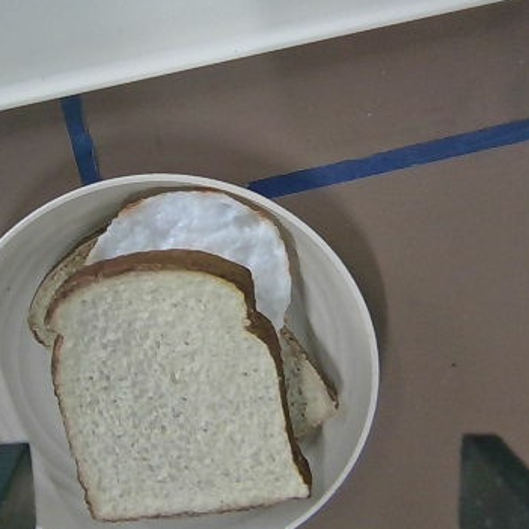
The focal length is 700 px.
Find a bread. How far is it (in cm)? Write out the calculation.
Location: (168, 374)
Endpoints: (62, 413), (279, 360)
Apparent span = √((279 − 62)² + (413 − 360)²) = 223 px
Actual span ≈ 10.2 cm
Distance from the camera = focal length × actual span / apparent span = 700 × 10.2 / 223 = 32.0 cm
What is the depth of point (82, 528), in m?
0.348
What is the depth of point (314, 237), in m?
0.304
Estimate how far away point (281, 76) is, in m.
0.316
